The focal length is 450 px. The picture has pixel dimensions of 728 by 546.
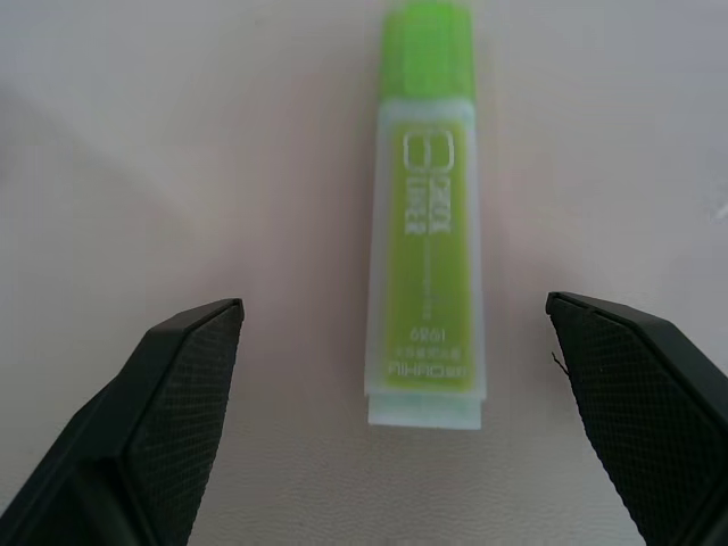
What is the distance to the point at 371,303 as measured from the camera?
0.314ft

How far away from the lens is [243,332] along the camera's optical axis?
0.10 m

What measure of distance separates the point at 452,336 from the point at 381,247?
24 millimetres

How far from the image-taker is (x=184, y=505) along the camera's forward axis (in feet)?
0.23

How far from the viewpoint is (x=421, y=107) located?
0.10 meters

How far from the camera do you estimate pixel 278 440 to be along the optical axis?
0.313 feet

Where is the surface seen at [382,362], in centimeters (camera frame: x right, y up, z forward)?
(0.5, -1.8, 8.9)

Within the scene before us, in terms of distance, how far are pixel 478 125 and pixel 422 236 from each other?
4.9 cm

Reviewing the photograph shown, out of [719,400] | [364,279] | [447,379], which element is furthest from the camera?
[364,279]

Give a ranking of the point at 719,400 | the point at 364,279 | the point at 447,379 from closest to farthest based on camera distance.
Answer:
the point at 719,400 → the point at 447,379 → the point at 364,279

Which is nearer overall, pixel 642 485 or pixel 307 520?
pixel 642 485

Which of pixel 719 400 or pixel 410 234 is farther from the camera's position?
pixel 410 234

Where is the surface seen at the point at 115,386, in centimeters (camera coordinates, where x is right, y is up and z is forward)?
(-3.4, -1.6, 6.3)

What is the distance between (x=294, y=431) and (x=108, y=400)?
1.74 inches

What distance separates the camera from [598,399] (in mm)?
81

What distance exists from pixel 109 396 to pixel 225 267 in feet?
0.17

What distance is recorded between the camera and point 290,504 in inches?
3.62

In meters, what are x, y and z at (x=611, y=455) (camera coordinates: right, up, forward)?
(0.044, -0.032, 0.077)

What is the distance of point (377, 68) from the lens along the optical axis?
12.9 centimetres

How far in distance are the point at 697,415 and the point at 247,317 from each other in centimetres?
8.4

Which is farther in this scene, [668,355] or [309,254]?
[309,254]

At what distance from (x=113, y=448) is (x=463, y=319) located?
0.207 feet

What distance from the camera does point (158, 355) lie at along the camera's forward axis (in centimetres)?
6.8
